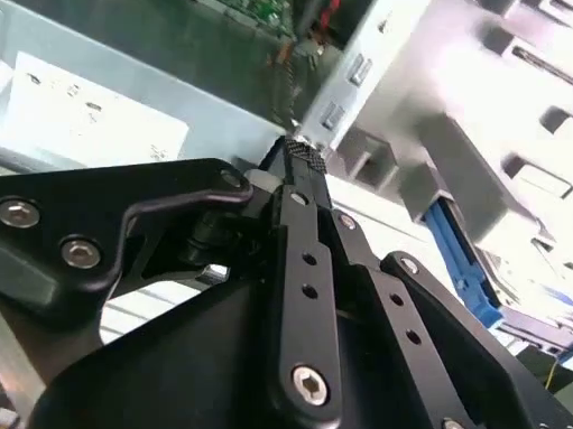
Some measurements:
**Estimate how far point (345, 1) lies from point (502, 315) in the physical scene.**
20.9 cm

**Figure out whether point (502, 315) or point (546, 180) is nearer the camera.**
Point (502, 315)

**Determine whether point (388, 2) is positioned at a distance of less than 9 cm from the camera. Return a boolean.**
False

**What's the depth of point (345, 1) in this frame?**
16.9 cm

